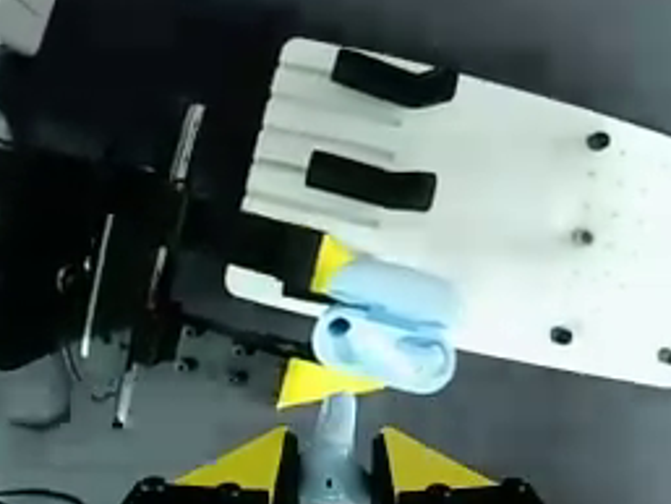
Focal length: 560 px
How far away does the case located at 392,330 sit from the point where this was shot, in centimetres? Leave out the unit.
18.7
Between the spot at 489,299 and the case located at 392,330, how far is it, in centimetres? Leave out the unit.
14.5
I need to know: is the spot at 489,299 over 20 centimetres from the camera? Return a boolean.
True
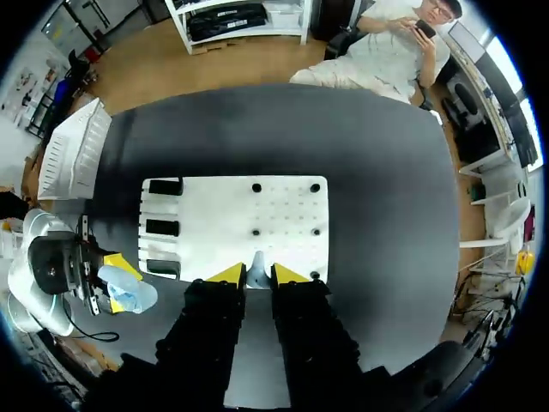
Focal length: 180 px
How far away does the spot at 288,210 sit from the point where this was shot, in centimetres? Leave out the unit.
24.7
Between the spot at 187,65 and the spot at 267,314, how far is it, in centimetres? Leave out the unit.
194.3
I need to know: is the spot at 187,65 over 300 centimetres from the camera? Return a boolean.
False
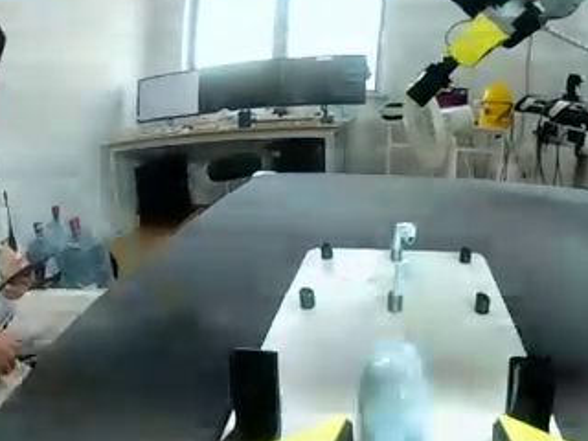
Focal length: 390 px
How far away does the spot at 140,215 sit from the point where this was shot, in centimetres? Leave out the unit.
290.9
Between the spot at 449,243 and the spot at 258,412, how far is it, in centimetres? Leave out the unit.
28.4
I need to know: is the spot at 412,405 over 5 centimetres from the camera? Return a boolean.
True
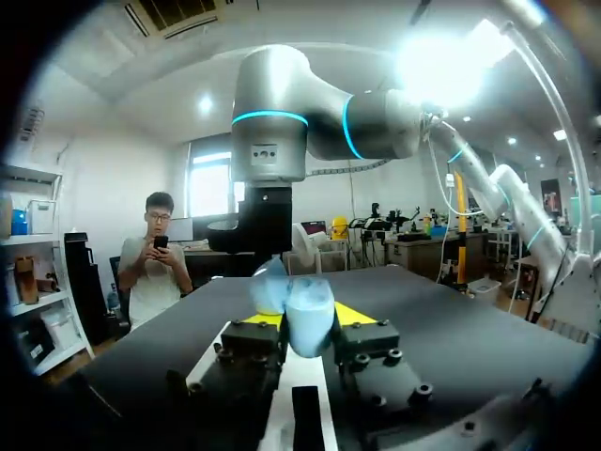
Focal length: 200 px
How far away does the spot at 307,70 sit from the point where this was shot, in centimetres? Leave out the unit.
18.9
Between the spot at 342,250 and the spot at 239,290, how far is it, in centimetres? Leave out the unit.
194.5
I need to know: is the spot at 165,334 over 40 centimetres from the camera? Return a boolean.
False
